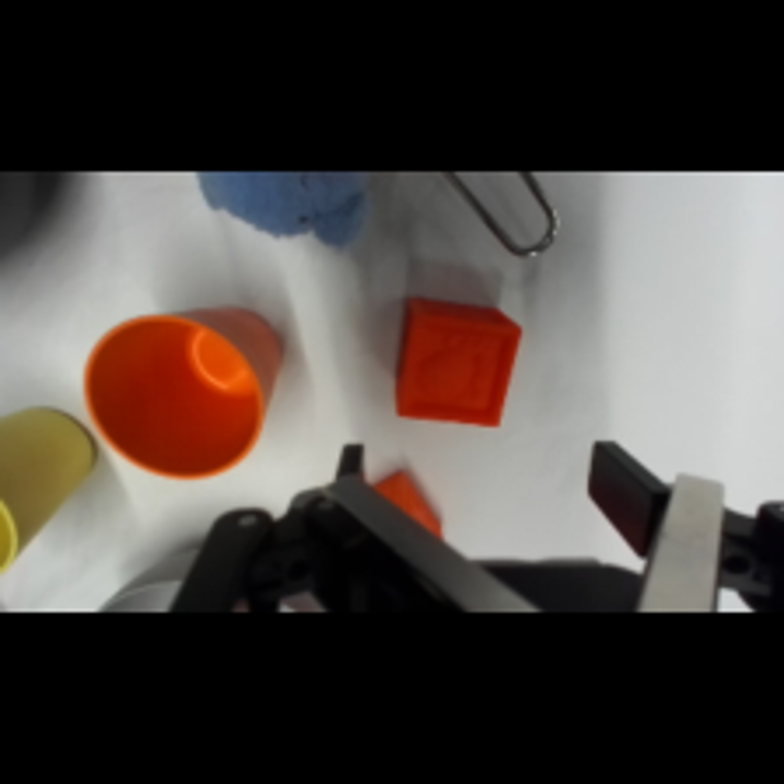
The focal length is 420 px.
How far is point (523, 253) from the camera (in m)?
0.195
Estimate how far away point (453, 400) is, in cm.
22.1
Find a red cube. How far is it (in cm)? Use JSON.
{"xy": [460, 362], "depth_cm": 21.2}
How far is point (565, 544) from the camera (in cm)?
30.4
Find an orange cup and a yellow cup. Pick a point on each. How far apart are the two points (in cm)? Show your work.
Orange cup: pixel (176, 393), depth: about 23.7 cm
Yellow cup: pixel (36, 467), depth: about 23.0 cm
Gap across the image: about 8.3 cm
Depth gap = 23.7 - 23.0 = 0.7 cm
Distance = sqrt(gap across the image^2 + depth gap^2) = sqrt(8.3^2 + 0.7^2) = 8.3 cm
